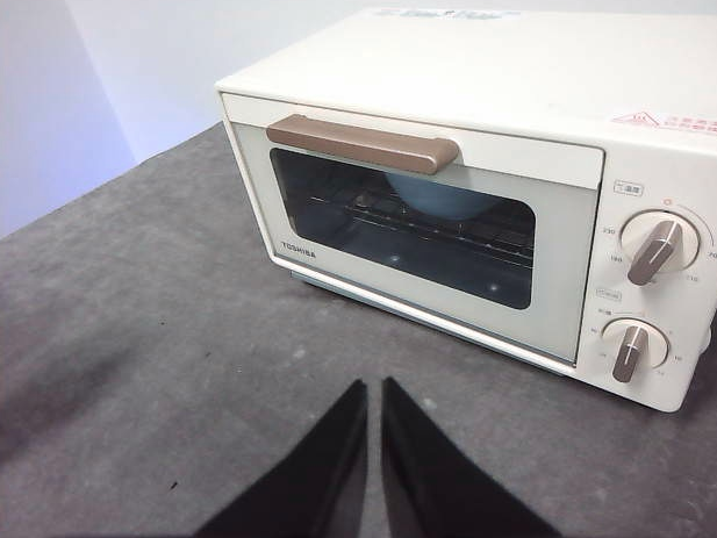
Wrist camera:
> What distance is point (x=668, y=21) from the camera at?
About 0.370 metres.
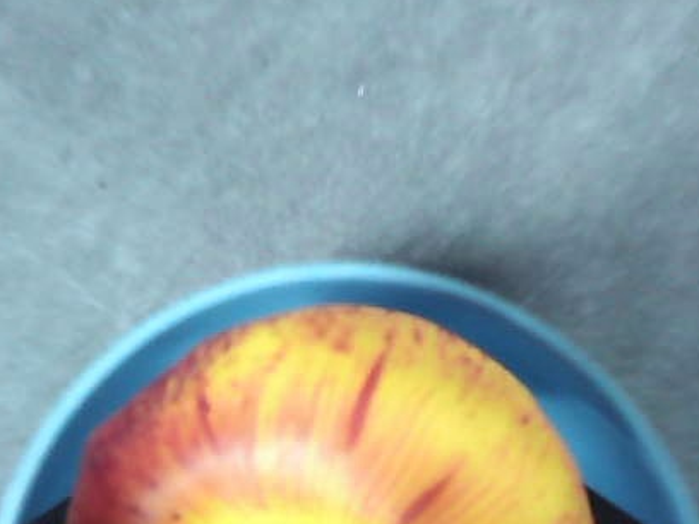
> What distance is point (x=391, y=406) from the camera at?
About 0.079 metres.
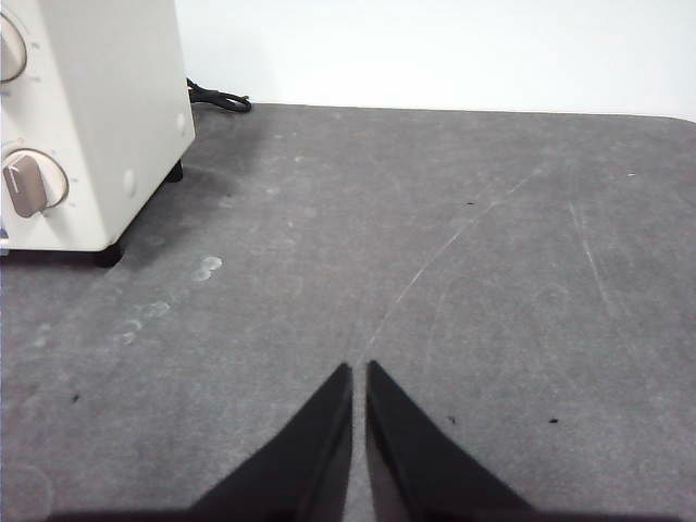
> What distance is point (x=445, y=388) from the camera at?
About 0.271 metres.
